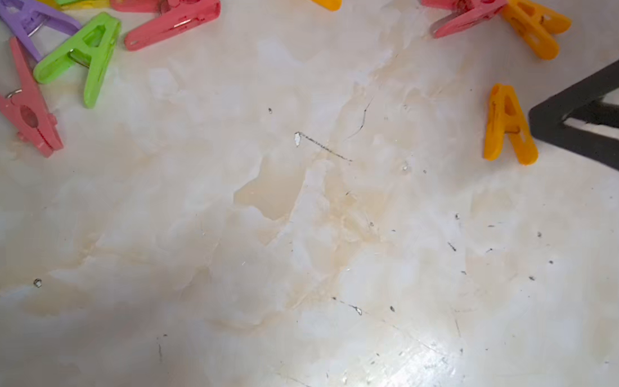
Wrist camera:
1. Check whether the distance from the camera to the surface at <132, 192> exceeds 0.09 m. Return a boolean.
True
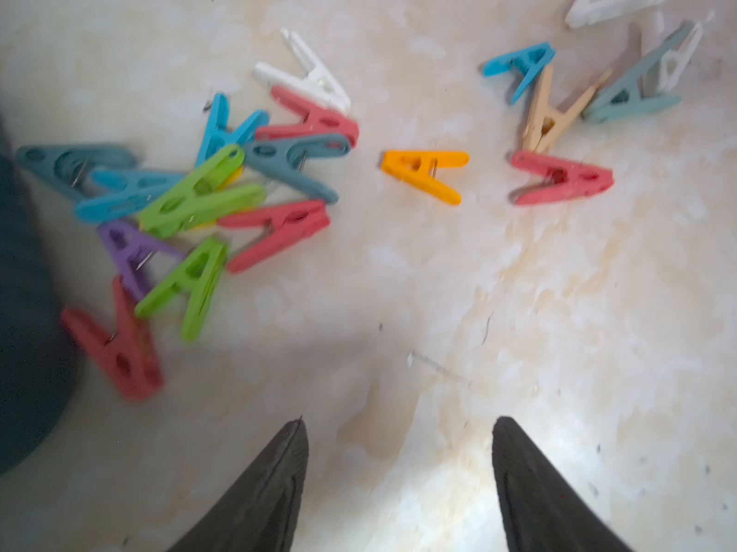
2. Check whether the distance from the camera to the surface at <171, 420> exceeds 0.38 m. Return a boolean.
False
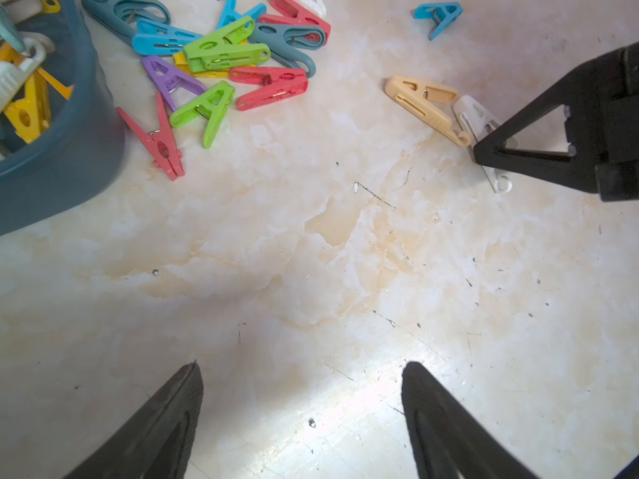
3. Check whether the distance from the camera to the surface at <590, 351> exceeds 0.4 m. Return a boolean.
False
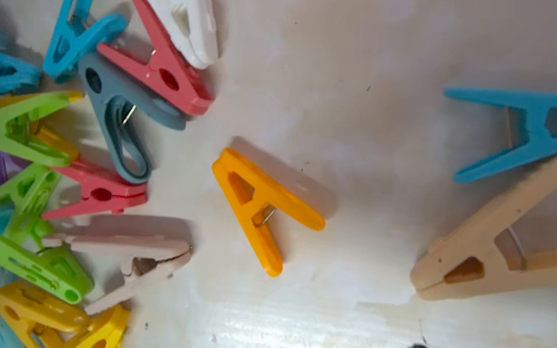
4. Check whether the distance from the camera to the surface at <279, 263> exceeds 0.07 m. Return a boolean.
True
